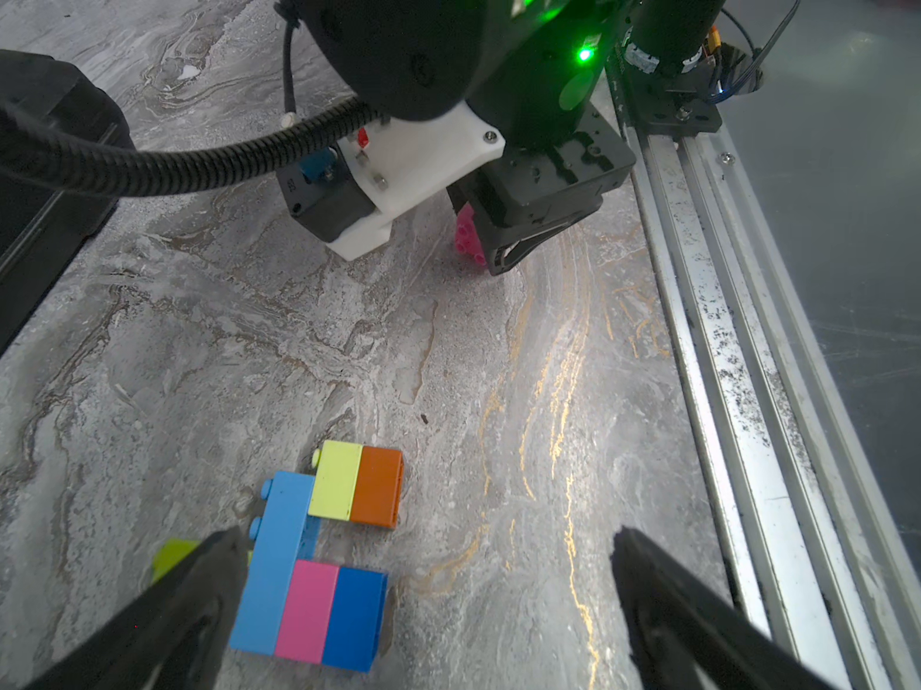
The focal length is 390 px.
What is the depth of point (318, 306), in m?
0.25
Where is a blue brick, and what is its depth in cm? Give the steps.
Position in the image: (361, 588)
Edges: (330, 615), (381, 624)
Size in the image = √((381 - 330)² + (624 - 615)²) = 52 px
Actual size ≈ 2.1 cm
Distance from the camera = focal length · actual size / size in the image = 390 · 2.1 / 52 = 15.8 cm
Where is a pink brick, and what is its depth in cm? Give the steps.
Position in the image: (306, 617)
Edges: (284, 606), (330, 616)
Size in the image = √((330 - 284)² + (616 - 606)²) = 47 px
Actual size ≈ 1.9 cm
Distance from the camera = focal length · actual size / size in the image = 390 · 1.9 / 47 = 15.8 cm
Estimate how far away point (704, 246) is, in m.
0.28
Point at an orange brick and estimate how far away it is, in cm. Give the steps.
Position in the image: (380, 465)
Edges: (356, 483), (400, 490)
Size in the image = √((400 - 356)² + (490 - 483)²) = 45 px
Actual size ≈ 2.1 cm
Distance from the camera = focal length · actual size / size in the image = 390 · 2.1 / 45 = 18.2 cm
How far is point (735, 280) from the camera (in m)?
0.27
